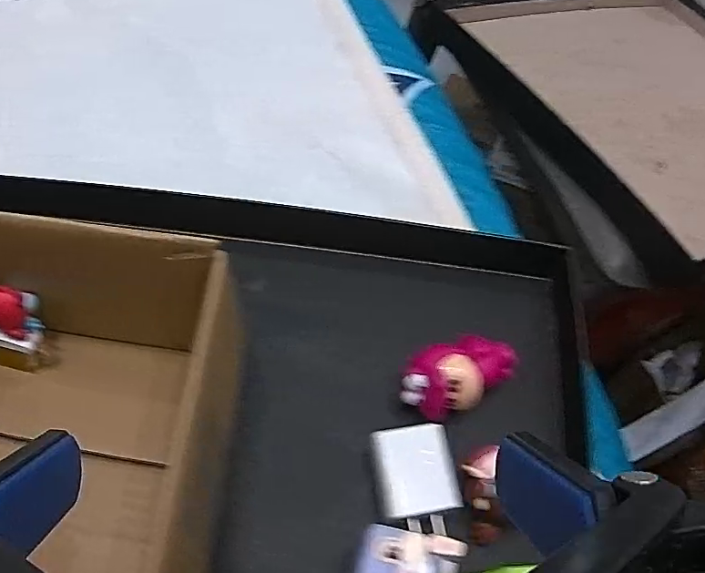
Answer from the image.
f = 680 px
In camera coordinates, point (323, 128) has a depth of 49 cm.
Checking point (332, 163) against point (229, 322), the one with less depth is point (229, 322).
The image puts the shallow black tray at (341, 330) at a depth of 40 cm.
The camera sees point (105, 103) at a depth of 48 cm.
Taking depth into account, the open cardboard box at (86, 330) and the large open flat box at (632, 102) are 54 cm apart.
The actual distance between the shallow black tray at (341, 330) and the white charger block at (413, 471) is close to 10 cm.
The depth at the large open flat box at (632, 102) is 61 cm.
